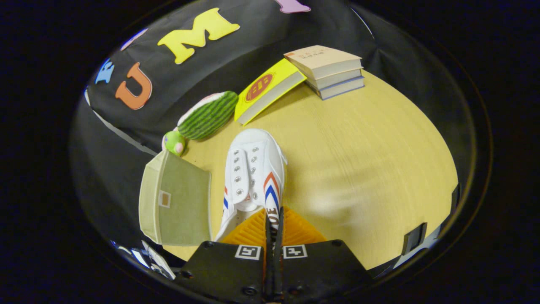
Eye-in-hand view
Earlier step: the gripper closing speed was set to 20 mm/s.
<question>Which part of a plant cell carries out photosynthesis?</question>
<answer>The chloroplast</answer>
<question>which one closer to camera, pixel (163, 202) or pixel (322, 94)?</question>
<answer>Pixel (163, 202).</answer>
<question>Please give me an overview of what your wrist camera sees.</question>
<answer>A fisheye view shows a light wooden tabletop with a white striped sneaker near my gripper, a green item that looks like a plush, a yellow box-like item, some stacked books and a pale green folded object. Behind them is black material with colorful letters on it, including a yellow M and an orange U.</answer>
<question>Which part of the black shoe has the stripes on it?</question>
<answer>The shoe is white; its stripes are on the side.</answer>
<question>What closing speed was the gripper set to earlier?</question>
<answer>20 mm/s</answer>
